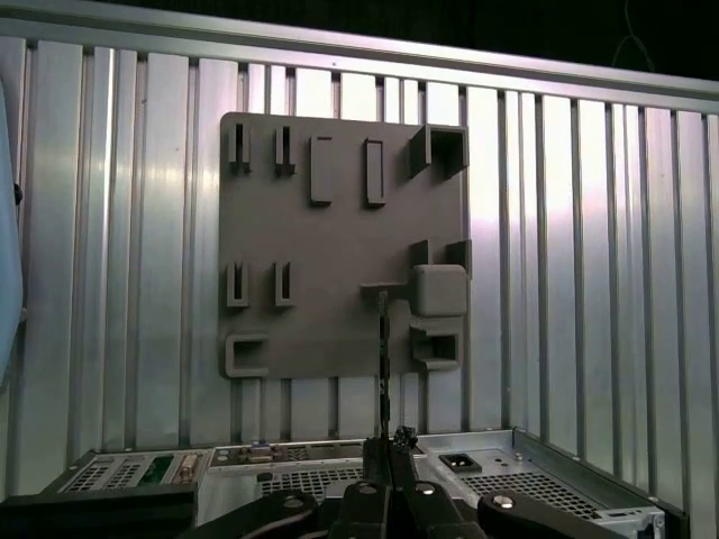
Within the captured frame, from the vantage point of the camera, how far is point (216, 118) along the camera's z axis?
36.2 cm

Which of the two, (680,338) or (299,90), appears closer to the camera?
(299,90)

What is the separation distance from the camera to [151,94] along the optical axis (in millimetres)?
352

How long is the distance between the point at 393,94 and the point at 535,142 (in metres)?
0.144

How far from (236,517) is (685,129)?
0.555 meters

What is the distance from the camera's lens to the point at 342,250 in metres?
0.372

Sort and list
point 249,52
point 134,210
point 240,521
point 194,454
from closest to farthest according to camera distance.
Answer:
point 240,521 < point 194,454 < point 134,210 < point 249,52

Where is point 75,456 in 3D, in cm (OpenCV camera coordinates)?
(-21.2, 13.6, 32.8)

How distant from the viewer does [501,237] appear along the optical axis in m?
0.409

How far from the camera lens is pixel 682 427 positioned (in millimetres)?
439

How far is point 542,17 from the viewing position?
134.5cm

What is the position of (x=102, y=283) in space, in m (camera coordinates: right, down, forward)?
(-0.197, 0.007, 0.339)

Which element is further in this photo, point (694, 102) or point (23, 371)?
point (694, 102)

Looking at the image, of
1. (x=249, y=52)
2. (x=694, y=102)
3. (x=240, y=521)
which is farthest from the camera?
(x=694, y=102)

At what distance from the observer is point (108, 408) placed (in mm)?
335

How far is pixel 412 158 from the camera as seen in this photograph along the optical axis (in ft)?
1.258

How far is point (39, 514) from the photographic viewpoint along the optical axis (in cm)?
20.5

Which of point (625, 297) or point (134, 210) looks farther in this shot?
point (625, 297)

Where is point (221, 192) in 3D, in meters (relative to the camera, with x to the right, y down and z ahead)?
(-0.110, -0.066, 0.355)

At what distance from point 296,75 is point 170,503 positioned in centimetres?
32.9

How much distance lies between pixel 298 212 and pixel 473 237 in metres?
0.159

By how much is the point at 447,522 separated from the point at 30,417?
13.83 inches

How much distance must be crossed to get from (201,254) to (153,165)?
0.080 m
